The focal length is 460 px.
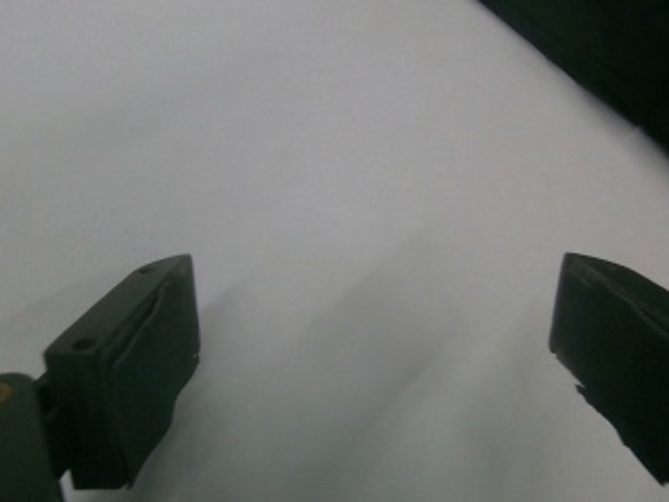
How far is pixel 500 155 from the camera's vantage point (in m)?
0.166

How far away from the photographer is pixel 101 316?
0.222ft

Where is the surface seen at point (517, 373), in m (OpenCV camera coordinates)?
(0.052, 0.035, 0.129)

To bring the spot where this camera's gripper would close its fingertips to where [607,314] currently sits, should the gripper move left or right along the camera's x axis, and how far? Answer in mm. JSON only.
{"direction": "right", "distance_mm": 40}

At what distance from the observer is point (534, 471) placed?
11.8cm

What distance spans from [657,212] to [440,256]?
9.8cm

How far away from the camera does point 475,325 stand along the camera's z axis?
0.435ft

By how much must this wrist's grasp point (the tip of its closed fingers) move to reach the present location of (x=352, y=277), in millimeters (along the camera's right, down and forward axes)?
(-3, 0, 16)

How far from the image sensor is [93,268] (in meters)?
0.113

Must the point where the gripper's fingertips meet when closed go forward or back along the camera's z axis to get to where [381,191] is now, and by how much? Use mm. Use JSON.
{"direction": "forward", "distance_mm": 32}

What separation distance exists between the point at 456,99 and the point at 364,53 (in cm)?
3.9

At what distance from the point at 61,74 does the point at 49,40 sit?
1.5 cm

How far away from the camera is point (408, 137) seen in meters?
0.159

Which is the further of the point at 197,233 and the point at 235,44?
the point at 235,44

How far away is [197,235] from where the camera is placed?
0.124 metres

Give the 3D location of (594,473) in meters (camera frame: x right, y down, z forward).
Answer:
(0.070, 0.060, 0.121)

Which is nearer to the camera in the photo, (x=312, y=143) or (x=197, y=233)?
(x=197, y=233)

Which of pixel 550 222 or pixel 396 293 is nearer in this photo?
pixel 396 293

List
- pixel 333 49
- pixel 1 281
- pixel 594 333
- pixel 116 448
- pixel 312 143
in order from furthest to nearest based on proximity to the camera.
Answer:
1. pixel 333 49
2. pixel 312 143
3. pixel 1 281
4. pixel 594 333
5. pixel 116 448

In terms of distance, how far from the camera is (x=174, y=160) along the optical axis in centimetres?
13.2

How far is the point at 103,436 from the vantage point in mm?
62

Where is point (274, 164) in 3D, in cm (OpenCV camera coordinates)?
(-1.8, -2.7, 14.0)

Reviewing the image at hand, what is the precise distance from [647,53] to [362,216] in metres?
0.140

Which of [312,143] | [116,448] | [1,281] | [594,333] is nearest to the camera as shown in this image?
[116,448]

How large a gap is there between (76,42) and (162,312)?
114 millimetres

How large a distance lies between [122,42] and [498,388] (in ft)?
0.517

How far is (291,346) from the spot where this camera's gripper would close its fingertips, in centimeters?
2.6
